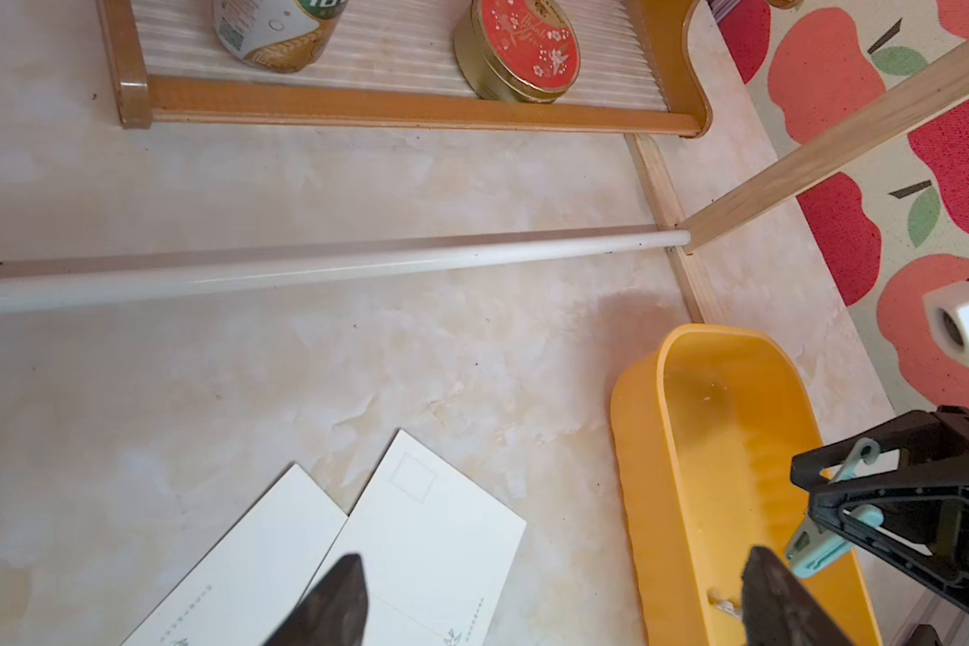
What's the range from the camera to the yellow tray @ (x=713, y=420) (mm)?

432mm.

Please say if the yellow tray is on the left or right of the tool.

Right, no doubt.

